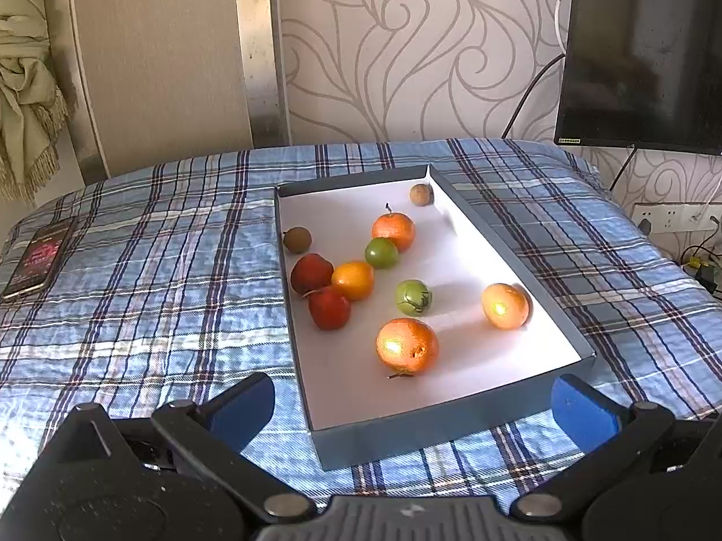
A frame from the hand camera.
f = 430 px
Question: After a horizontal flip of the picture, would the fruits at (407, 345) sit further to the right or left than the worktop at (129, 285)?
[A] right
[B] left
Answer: [B] left

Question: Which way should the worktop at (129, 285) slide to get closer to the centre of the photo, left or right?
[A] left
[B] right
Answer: [B] right

